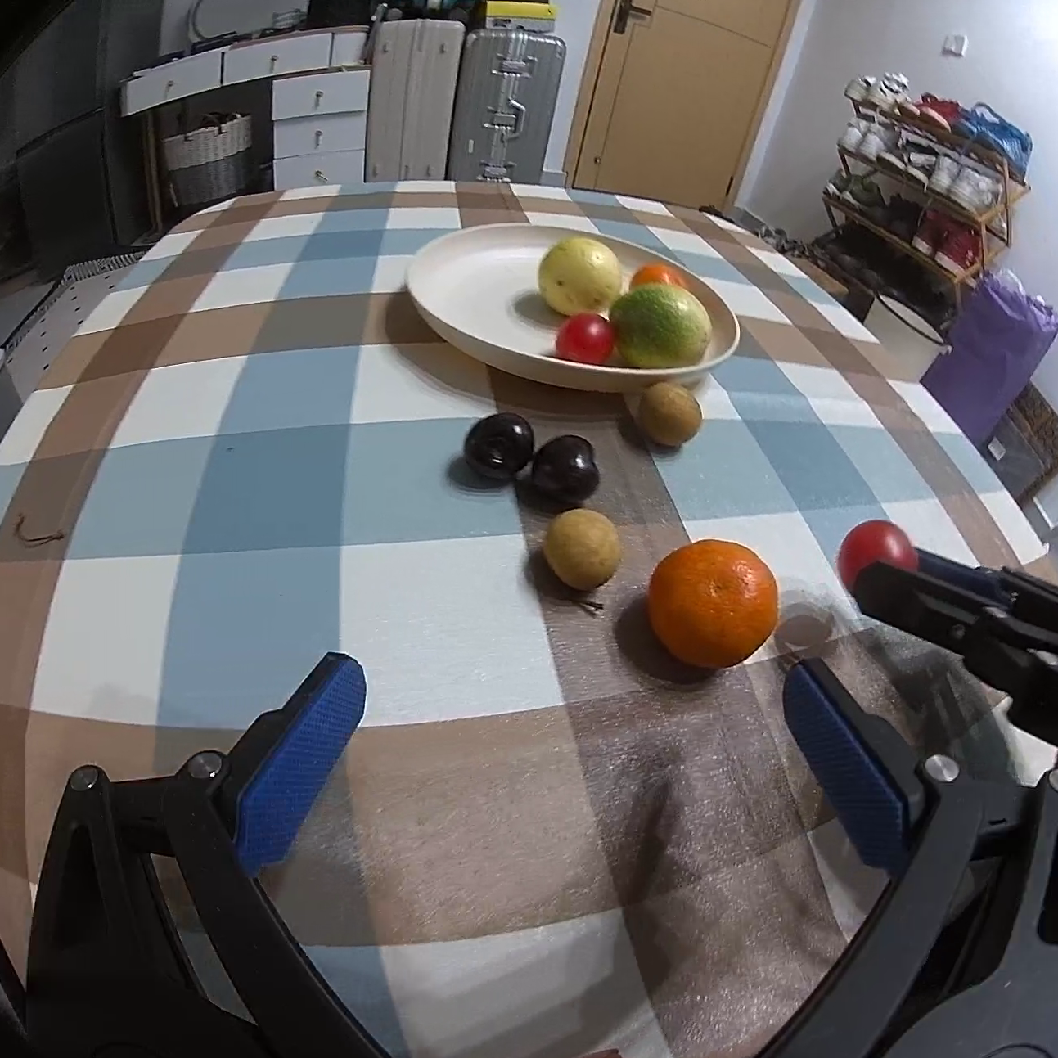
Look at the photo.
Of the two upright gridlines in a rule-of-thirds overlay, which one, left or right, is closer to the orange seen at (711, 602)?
right

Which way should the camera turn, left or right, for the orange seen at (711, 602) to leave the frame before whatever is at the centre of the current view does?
left

